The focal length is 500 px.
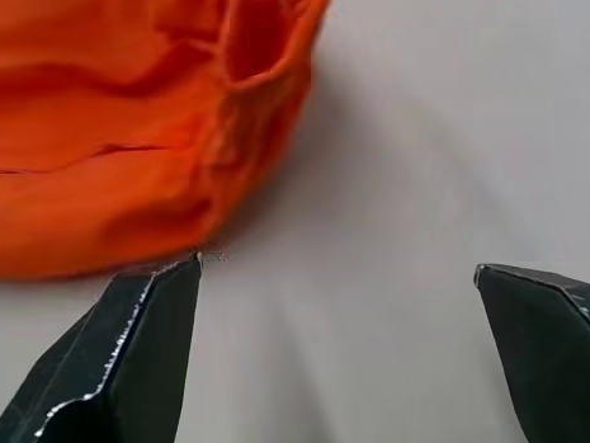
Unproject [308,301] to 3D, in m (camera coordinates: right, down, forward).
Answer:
(0.004, 0.024, 0.150)

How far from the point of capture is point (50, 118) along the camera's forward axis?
17.9cm

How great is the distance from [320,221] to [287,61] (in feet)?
0.186

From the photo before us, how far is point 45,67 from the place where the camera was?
18.5 cm

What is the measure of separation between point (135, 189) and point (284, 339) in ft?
0.203

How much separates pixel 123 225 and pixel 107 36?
85 millimetres

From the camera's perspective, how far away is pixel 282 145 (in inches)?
5.76

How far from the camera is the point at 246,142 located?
0.443 feet

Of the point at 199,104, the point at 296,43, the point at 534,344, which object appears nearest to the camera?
the point at 534,344

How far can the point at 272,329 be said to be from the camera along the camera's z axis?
0.147 m

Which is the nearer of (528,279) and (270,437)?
(528,279)

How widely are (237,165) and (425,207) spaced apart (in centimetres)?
6.2

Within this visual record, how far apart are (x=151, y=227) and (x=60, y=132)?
0.059 metres

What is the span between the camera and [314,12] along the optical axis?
0.130 m

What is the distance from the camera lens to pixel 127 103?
0.179 meters

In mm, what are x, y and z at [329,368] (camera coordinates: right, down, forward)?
(10, 41, 139)

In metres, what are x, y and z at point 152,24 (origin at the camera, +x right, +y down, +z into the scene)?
(-0.051, -0.071, 0.184)

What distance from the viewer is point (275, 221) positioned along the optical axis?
16.5 centimetres

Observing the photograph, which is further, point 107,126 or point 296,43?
point 107,126

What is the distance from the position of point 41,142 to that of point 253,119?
8.8cm

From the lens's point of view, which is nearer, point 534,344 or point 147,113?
point 534,344

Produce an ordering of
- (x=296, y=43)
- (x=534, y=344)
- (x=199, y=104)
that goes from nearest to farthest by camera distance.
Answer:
(x=534, y=344) → (x=296, y=43) → (x=199, y=104)

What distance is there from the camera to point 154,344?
7.0 cm
